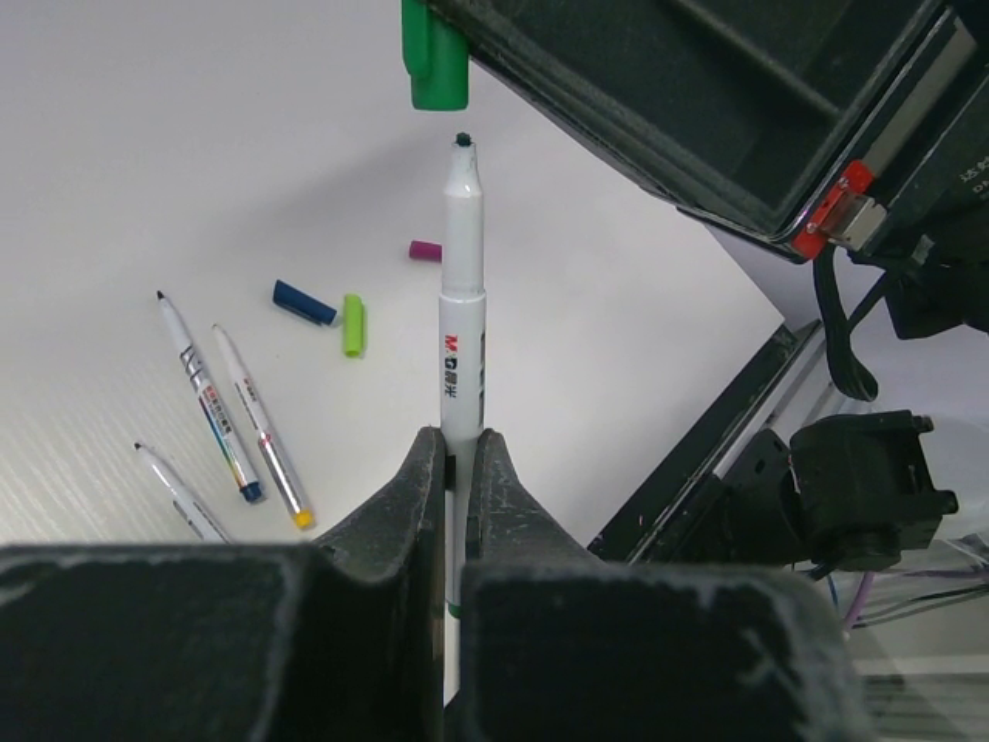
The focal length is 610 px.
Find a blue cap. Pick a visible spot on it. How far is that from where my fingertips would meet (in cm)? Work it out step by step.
Where the fingertips would meet: at (498, 451), depth ≈ 14.9 cm
Blue cap: at (303, 302), depth ≈ 38.0 cm
Forward = object depth − fingertip depth = 38.0 − 14.9 = 23.1 cm
Right of the fingertips ≈ -12.0 cm
Down from the fingertips ≈ -6.5 cm
Total distance = √(forward² + right² + down²) = √(23.1² + (-12.0)² + (-6.5)²) = 26.8 cm
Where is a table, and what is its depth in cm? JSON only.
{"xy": [139, 139], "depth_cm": 38.7}
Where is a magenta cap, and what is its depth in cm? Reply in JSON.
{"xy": [424, 249], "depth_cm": 44.2}
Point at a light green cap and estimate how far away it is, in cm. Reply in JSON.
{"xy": [353, 325], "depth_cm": 38.8}
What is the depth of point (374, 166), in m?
0.466
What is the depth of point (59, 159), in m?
0.358
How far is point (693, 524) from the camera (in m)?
0.442
